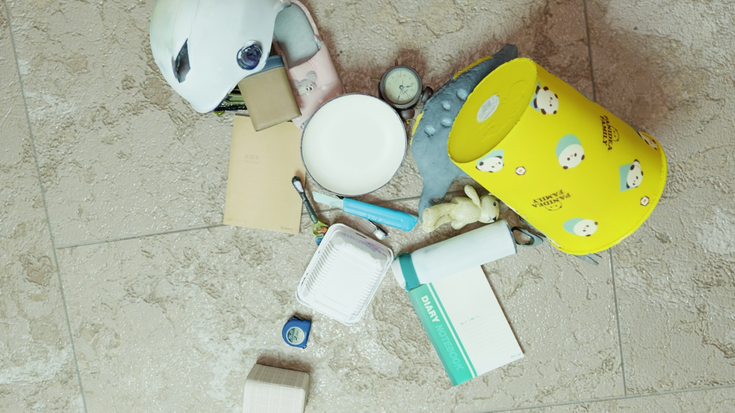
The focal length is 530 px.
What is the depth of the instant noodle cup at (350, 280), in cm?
97.7
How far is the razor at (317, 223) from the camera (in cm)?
98.8
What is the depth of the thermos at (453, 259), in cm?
96.5
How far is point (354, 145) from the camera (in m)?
0.929
